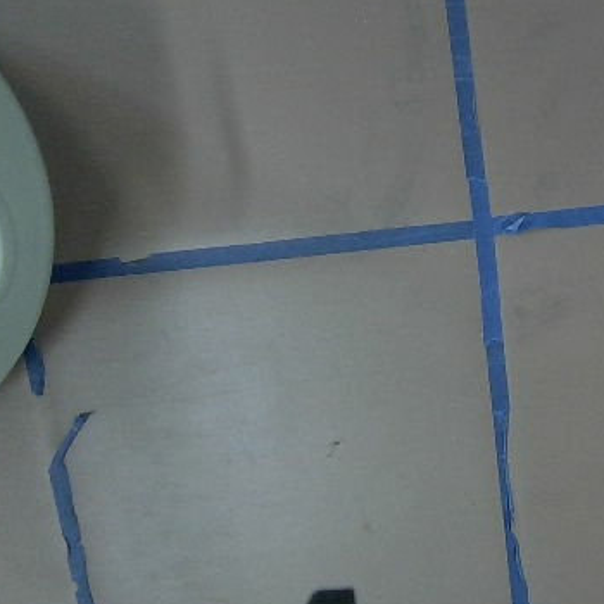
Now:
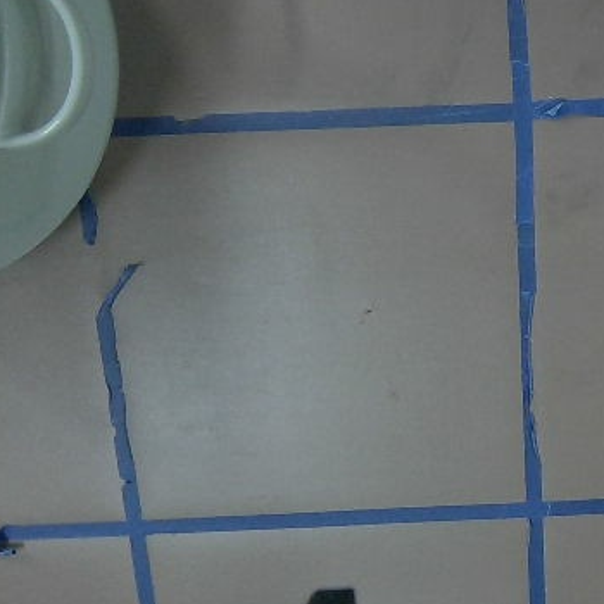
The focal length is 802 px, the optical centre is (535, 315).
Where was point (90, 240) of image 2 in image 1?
[38, 391]
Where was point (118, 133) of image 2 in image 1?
[60, 279]
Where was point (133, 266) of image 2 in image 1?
[85, 415]
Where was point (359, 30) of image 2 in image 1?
[307, 157]
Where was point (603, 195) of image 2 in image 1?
[572, 308]
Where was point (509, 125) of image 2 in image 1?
[470, 242]
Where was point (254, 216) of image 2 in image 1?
[209, 354]
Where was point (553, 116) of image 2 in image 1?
[515, 231]
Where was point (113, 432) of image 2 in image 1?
[73, 587]
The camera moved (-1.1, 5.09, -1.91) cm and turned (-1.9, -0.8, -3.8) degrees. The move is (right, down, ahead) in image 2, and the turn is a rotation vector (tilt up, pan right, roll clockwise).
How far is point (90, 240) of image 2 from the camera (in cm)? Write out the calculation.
In image 1: (38, 391)
Lens distortion: small
With the camera's turn undone = (38, 391) rotated by (1.9, 0.8, 3.8) degrees = (51, 331)
Shift in y = 331 - 240 = 91 px
Pixels from centre = 331 - 315 = 16 px
Depth = (focal length × move down - pixels from centre × move ahead) / shift = (802 × 5.09 - 16 × (-1.91)) / 91 = (4082.18 - (-30.56)) / 91 = 4112.74 / 91 = 45.2 cm
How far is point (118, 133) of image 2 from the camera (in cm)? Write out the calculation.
In image 1: (60, 279)
Lens distortion: small
With the camera's turn undone = (60, 279) rotated by (1.9, 0.8, 3.8) degrees = (78, 222)
Shift in y = 222 - 133 = 89 px
Pixels from centre = 222 - 315 = -93 px
Depth = (focal length × move down - pixels from centre × move ahead) / shift = (802 × 5.09 - (-93) × (-1.91)) / 89 = (4082.18 - 177.63) / 89 = 3904.55 / 89 = 43.9 cm
